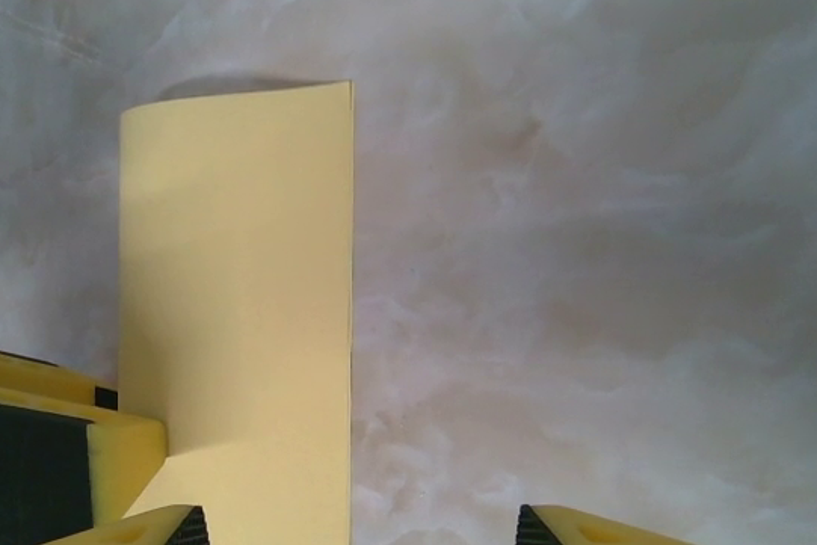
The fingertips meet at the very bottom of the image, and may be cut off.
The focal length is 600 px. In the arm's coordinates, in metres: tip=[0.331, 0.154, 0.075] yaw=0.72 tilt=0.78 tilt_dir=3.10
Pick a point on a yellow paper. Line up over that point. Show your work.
Yellow paper: at (236, 181)
Where the gripper would land: (515, 465)
Error right in the picture ≈ -0.096 m
Error up in the picture ≈ 0.085 m
Picture right, in the arm's axes = (cos(yaw), sin(yaw)) = (cos(0.72), sin(0.72)) = (0.752, 0.659)
Picture up, in the arm's axes = (-sin(yaw), cos(yaw)) = (-0.659, 0.752)
Move = error right × picture right + error up × picture up = -0.096 × (0.752, 0.659) + 0.085 × (-0.659, 0.752) = (-0.128, 0.001) m
New position = tip + move = (0.331, 0.154) + (-0.128, 0.001) = (0.203, 0.155) m
Distance to move = √((-0.128)² + 0.001²) = 0.128 m
Lined up before the move (within 0.02 m)? 0.128 ≥ 0.02, so no
